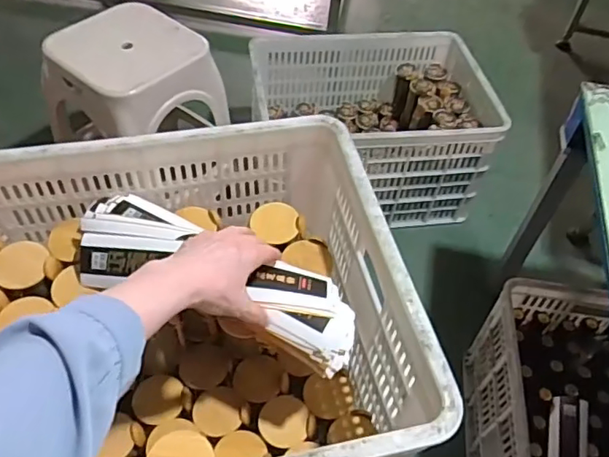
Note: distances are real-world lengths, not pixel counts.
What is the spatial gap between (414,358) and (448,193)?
0.931 metres

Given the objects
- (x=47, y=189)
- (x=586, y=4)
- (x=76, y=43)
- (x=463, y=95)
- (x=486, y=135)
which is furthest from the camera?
(x=586, y=4)

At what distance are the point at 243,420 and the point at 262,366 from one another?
76mm

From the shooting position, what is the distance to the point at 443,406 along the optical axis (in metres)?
0.499

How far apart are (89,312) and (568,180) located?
3.067 feet

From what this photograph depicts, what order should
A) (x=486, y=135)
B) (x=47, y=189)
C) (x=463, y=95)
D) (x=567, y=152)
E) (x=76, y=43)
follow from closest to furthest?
1. (x=47, y=189)
2. (x=567, y=152)
3. (x=76, y=43)
4. (x=486, y=135)
5. (x=463, y=95)

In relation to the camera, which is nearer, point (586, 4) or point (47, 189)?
point (47, 189)

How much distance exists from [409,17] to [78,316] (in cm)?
205.2

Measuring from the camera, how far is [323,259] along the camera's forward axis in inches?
27.60

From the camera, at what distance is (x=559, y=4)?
2.233 meters

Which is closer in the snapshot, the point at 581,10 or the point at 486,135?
the point at 486,135

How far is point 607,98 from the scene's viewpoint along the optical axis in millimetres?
950

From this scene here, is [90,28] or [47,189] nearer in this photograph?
[47,189]

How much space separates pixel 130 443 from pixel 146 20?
0.948 meters

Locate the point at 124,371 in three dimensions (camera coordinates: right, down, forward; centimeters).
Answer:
(-13.4, 10.7, 41.3)

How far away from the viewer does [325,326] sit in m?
0.599

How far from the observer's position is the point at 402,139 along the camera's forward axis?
1287mm

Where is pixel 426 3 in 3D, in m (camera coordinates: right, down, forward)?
(0.474, -0.875, 2.152)

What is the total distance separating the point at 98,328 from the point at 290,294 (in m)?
0.264

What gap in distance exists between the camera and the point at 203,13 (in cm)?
188.0

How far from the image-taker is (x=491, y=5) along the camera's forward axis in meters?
2.194

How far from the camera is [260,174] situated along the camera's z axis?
75.5 centimetres

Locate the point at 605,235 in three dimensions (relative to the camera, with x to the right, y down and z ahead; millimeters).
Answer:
(419, 10, 770)
